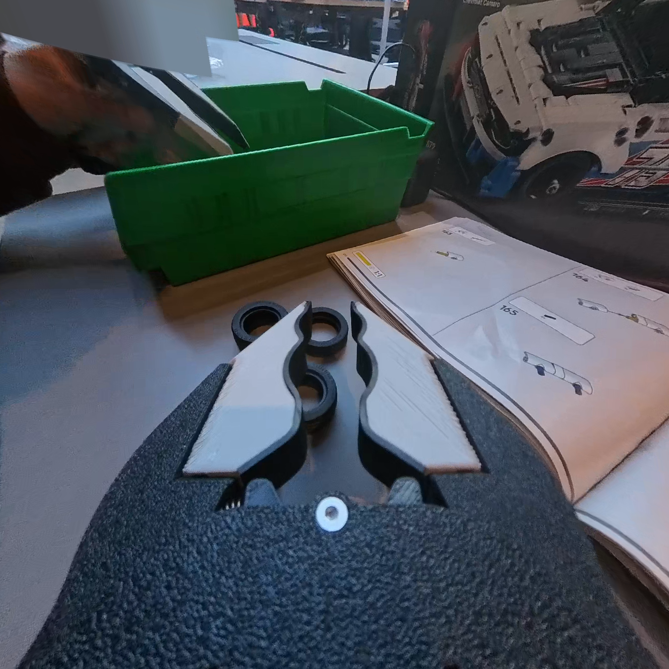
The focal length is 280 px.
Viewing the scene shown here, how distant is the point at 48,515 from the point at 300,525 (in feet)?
0.609

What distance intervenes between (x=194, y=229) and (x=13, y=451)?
18.4cm

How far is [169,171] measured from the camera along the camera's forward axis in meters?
0.188

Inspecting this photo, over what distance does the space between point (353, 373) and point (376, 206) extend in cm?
20.4

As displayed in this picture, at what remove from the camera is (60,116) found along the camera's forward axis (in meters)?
0.229

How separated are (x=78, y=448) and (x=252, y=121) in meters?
0.398

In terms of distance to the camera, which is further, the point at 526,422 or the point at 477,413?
the point at 526,422

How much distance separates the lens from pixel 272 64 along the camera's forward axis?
0.643 m

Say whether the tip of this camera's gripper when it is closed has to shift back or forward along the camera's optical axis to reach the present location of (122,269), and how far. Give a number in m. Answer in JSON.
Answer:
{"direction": "forward", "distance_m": 0.122}

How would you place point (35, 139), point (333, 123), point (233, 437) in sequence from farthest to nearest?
point (333, 123) > point (35, 139) > point (233, 437)

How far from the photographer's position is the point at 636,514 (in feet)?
0.448

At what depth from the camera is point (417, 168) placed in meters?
0.338

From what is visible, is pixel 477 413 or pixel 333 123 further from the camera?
pixel 333 123

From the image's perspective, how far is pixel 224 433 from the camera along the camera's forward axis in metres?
0.071

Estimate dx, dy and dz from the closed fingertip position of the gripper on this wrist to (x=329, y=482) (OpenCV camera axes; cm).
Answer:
(-0.3, 10.0, 1.0)

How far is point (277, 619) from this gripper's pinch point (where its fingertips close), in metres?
0.126

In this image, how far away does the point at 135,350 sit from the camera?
0.216m

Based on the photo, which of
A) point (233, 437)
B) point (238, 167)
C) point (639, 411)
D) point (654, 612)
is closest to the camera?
point (233, 437)

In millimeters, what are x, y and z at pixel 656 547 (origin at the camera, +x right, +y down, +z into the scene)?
(143, 95, 125)

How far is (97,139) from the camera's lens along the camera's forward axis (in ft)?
0.821

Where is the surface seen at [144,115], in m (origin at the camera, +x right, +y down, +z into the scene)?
(-0.162, -0.186, 0.239)

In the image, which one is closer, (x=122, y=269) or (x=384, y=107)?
(x=122, y=269)

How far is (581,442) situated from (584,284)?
0.501 feet

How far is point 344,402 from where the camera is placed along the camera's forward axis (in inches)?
7.68

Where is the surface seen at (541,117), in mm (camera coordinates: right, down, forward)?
(200, -209, 271)

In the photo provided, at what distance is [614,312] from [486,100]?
0.261 metres

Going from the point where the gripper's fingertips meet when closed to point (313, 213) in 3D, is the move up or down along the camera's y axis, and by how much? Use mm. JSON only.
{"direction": "up", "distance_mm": 105}
